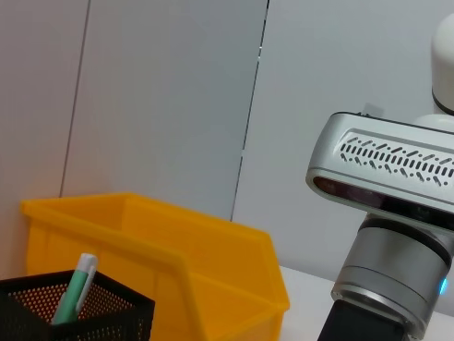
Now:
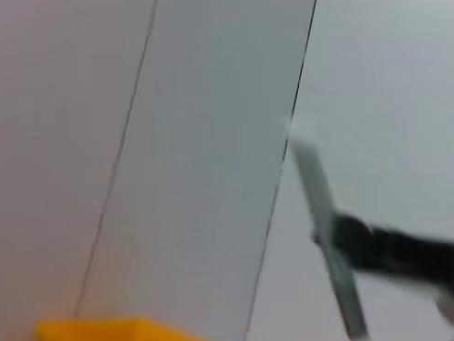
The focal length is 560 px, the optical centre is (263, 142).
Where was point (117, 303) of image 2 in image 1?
[101, 182]
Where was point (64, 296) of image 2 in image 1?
[44, 177]
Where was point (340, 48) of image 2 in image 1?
out of view
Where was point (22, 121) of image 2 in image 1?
out of view
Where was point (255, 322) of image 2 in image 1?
[240, 195]
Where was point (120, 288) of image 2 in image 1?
[102, 168]
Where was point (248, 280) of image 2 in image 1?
[232, 156]
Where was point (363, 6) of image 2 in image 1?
out of view
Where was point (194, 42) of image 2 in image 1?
out of view
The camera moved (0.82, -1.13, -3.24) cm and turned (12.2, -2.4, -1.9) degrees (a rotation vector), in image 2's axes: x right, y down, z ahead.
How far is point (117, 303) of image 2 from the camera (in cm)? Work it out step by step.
In image 1: (101, 182)
Lens distortion: small
Without the rotation = (101, 182) rotated by (-12.2, 2.4, 1.9) degrees = (117, 299)
Disparity in y = 299 - 303 = -4 px, too small to triangulate
Estimated depth ≈ 62.2 cm
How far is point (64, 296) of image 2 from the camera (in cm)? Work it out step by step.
In image 1: (44, 177)
Lens distortion: small
Without the rotation = (44, 177) rotated by (-12.2, 2.4, 1.9) degrees = (60, 291)
Disparity in y = 291 - 296 = -5 px, too small to triangulate
Estimated depth ≈ 54.9 cm
